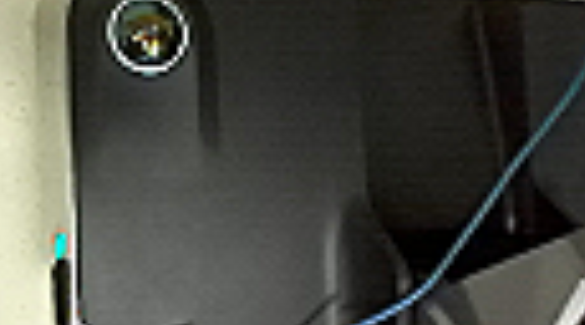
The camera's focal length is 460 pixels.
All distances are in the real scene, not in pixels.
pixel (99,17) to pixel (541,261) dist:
0.313 m.
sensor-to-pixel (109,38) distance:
0.294 m.
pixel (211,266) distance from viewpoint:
0.334 m.
